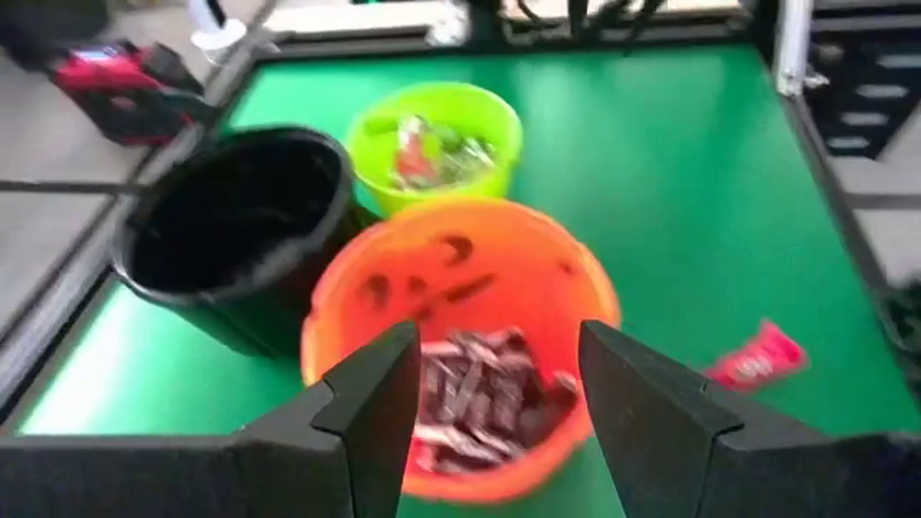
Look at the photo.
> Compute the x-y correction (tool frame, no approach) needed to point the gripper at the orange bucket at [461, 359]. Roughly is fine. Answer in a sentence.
In the wrist camera view, aligning the jaws with the orange bucket at [461, 359] takes a move of 13mm left and 137mm down.
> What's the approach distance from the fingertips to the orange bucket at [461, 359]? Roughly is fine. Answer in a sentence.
Ignoring sideways offset, the orange bucket at [461, 359] is ahead of the fingertips along the tool axis by 217mm.
